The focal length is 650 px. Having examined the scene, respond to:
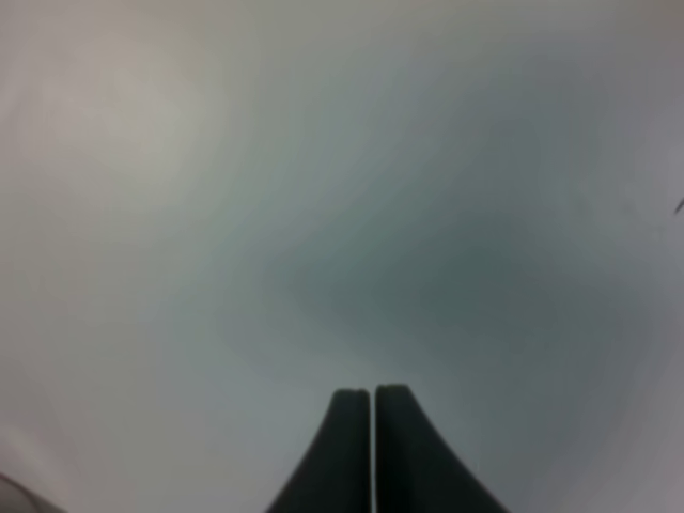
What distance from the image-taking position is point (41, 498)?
257 millimetres

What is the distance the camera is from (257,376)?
254mm

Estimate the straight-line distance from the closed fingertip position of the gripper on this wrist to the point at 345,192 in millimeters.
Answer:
134

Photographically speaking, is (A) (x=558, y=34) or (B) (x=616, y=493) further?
(B) (x=616, y=493)

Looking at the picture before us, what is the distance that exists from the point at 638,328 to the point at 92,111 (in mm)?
223

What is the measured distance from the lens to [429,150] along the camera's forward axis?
242mm

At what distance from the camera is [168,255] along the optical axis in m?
0.242

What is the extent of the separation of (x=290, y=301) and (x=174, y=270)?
4.4 centimetres

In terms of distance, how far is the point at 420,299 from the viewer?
25.4 cm

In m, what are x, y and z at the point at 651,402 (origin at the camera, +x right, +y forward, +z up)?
(0.126, 0.271, -0.060)

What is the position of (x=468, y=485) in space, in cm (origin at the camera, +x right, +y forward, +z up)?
(1.6, 8.4, -2.9)

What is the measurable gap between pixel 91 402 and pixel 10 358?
0.034 m

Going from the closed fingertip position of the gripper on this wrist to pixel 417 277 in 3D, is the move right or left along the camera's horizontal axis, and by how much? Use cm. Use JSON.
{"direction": "right", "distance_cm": 2.6}

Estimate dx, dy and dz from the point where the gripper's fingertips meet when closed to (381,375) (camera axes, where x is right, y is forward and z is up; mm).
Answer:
(12, 139, -17)

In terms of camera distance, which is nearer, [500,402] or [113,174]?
[113,174]

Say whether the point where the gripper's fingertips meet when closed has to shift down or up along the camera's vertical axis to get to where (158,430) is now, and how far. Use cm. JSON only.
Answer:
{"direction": "down", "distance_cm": 3.8}

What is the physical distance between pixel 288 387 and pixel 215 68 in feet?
0.402

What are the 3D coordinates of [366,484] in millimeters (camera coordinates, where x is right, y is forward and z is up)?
(3, 87, -30)

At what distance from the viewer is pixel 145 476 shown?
0.259 m

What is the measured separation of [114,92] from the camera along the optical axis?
22.8 centimetres

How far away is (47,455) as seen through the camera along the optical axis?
0.254 m

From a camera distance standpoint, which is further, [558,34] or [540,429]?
[540,429]

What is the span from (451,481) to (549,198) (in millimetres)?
185

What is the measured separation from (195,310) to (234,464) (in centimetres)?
6.5

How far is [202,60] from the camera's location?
0.749ft
